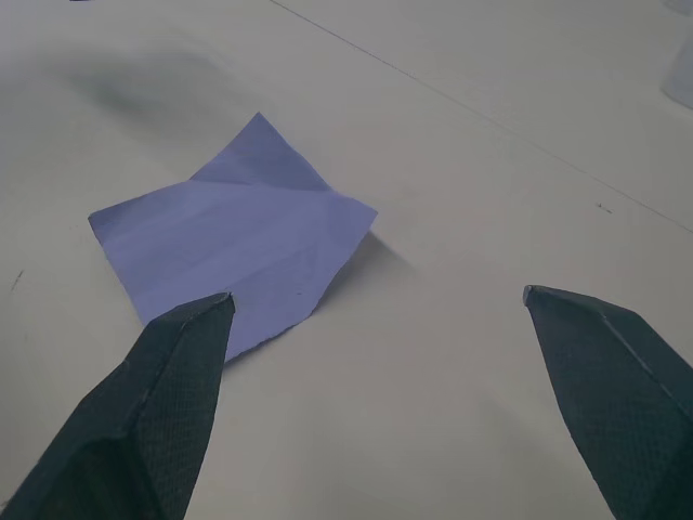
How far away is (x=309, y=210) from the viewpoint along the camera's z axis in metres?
0.232

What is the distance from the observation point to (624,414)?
0.223ft

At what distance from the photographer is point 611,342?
7.2 cm

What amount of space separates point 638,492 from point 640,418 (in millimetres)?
11

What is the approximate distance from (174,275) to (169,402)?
0.154 metres

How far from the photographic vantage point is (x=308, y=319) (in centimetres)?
20.8

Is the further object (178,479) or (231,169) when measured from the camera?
(231,169)

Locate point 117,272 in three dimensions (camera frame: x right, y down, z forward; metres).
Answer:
(-0.114, 0.008, 0.209)

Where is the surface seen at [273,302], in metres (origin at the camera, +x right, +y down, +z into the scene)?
(-0.035, 0.022, 0.201)

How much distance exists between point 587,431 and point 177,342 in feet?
0.247

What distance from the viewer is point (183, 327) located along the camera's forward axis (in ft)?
0.240

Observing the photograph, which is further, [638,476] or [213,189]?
[213,189]

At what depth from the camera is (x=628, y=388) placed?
67 mm

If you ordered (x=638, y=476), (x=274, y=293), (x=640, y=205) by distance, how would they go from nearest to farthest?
(x=638, y=476)
(x=274, y=293)
(x=640, y=205)

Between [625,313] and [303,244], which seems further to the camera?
[303,244]

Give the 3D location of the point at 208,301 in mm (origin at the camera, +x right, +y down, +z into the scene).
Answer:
(-31, 10, 96)

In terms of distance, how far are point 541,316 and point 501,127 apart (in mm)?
268

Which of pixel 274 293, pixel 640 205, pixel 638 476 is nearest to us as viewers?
pixel 638 476

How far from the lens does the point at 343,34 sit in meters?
0.406

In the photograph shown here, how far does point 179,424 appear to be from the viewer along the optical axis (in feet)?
0.226

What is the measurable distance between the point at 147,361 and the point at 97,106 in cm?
31.0

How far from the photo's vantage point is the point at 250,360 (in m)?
0.195
